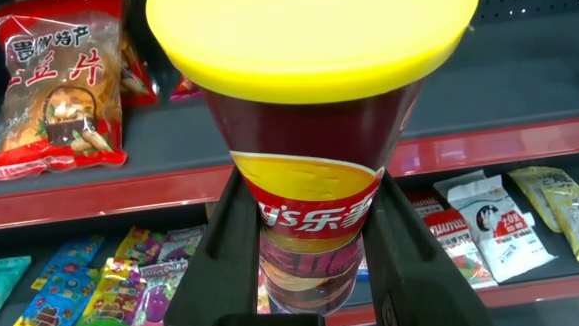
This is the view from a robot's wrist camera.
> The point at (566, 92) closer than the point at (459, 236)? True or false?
True
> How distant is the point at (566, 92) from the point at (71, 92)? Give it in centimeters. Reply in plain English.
The distance is about 59.9 cm.
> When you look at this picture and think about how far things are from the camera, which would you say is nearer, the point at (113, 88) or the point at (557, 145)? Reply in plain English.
the point at (557, 145)
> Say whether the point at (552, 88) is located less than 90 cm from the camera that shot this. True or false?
True
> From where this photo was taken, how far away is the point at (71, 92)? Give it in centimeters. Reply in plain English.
Close to 39.0 cm.
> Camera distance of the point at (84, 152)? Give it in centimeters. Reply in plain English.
It's 38.3 cm away.
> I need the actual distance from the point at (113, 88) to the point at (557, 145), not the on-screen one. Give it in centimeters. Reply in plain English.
Straight line: 54.4 cm.
